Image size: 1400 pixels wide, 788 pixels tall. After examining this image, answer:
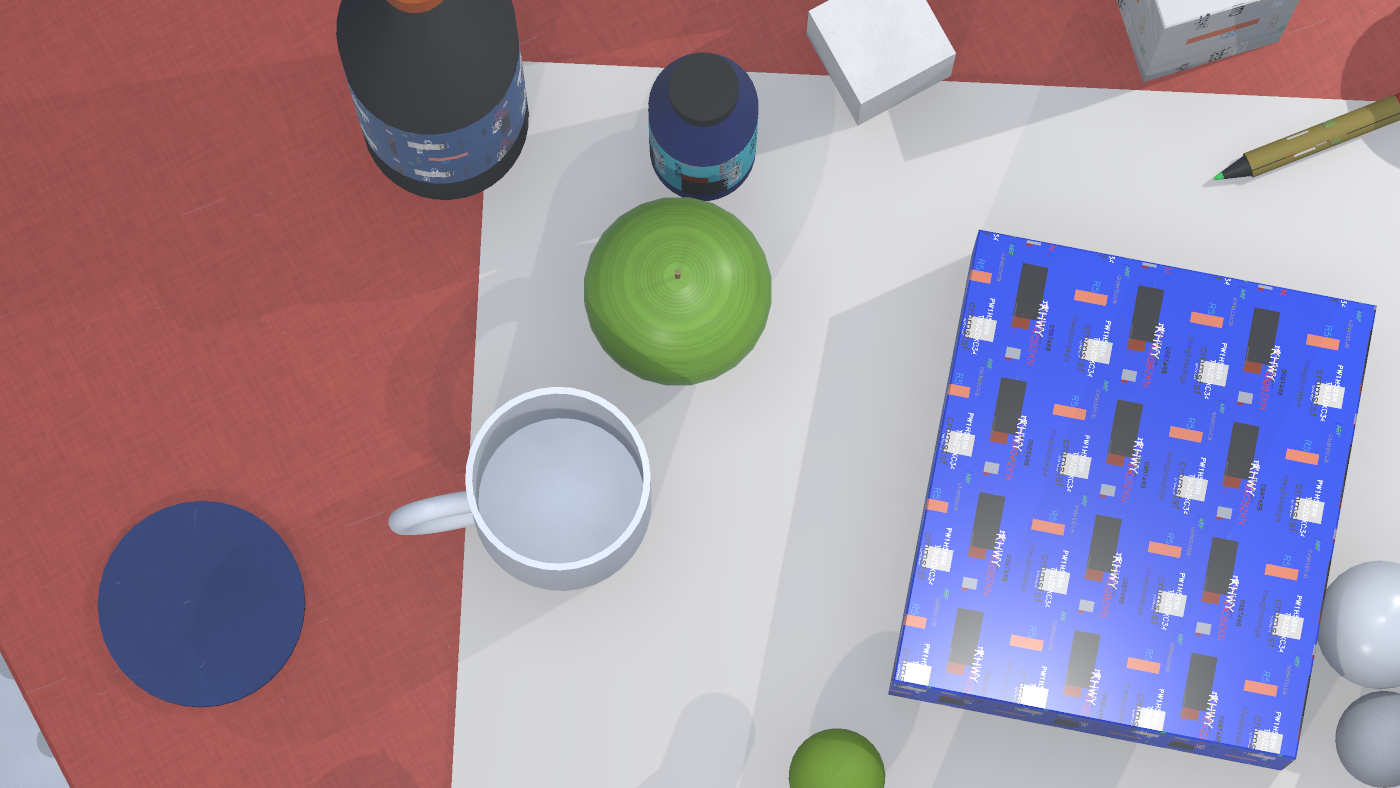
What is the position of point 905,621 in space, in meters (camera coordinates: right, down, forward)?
(0.090, 0.099, 2.410)

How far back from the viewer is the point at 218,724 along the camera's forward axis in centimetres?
246.7

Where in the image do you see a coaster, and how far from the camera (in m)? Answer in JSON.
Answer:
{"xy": [201, 604], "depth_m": 2.471}

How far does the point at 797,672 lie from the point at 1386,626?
0.263 m

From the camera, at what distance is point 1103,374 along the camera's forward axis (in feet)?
7.962

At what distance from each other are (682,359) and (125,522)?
26.6 centimetres

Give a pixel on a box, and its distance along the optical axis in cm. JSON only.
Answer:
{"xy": [1133, 501], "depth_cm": 241.8}

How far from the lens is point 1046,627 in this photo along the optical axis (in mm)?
2410

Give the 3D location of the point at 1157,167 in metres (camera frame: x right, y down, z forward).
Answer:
(0.208, -0.103, 2.504)

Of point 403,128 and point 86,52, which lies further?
point 86,52

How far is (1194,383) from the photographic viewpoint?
2426mm

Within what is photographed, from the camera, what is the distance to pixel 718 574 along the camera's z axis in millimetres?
2475

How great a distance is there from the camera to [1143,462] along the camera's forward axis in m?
2.421

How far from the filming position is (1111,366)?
2427mm

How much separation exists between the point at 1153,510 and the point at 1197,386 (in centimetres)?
5.9

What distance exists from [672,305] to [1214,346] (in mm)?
239

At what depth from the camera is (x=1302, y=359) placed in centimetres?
242.8
